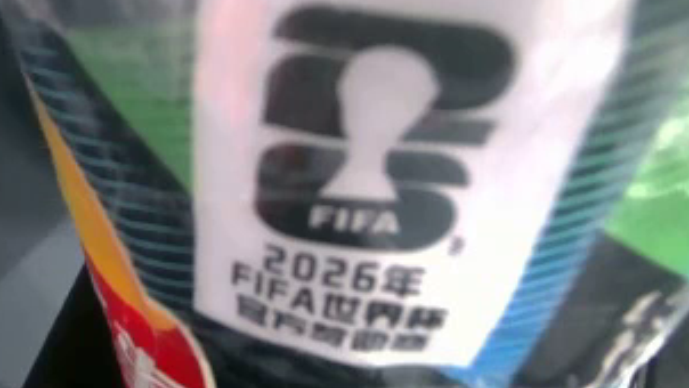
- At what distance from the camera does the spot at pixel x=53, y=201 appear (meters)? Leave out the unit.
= 0.345
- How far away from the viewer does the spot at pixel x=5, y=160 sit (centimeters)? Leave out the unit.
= 34.9
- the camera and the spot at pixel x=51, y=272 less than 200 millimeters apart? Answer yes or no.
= No
